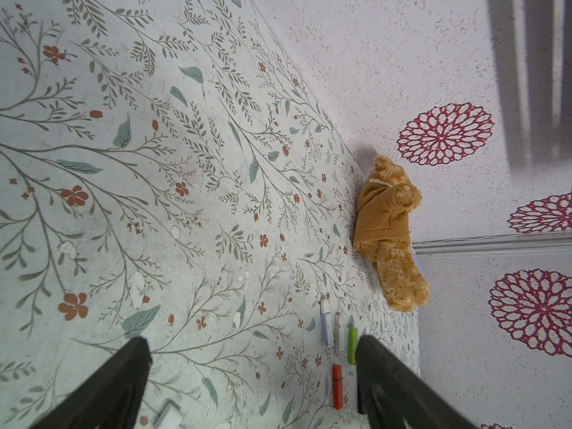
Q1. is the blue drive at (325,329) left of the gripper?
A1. No

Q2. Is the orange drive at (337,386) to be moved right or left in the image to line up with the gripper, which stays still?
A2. Left

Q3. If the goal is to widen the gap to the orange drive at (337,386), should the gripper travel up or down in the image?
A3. Up

